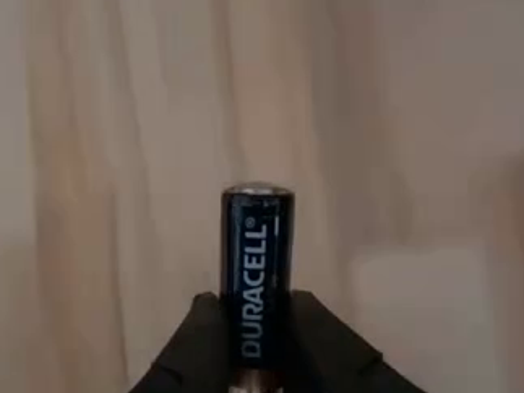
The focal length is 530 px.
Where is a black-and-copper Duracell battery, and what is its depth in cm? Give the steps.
Position in the image: (255, 202)
Endpoints: (222, 308), (284, 311)
Span in pixels = sqrt((284 - 222)**2 + (311 - 308)**2) = 62 px
Actual span ~ 1.1 cm
Distance from the camera = focal length * actual span / span in pixels = 530 * 1.1 / 62 = 9.4 cm
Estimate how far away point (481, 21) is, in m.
0.169
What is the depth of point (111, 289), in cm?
16.4
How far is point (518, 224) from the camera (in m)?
0.160
